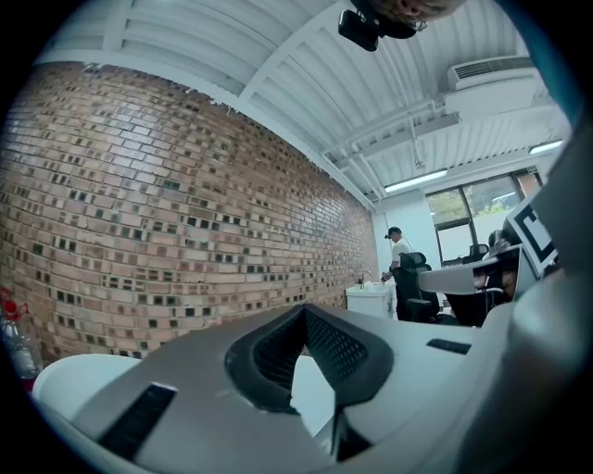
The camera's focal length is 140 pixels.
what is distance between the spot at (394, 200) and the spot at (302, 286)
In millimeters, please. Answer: Estimated: 3171 millimeters.
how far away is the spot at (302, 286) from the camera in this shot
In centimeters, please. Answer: Estimated at 118.2 centimeters.
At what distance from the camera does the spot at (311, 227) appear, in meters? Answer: Approximately 1.425 meters.
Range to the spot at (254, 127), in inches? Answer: It's about 43.0 inches away.
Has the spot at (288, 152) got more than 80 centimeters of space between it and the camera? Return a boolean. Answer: True
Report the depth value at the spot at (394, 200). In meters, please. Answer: Somewhere near 2.964 meters.
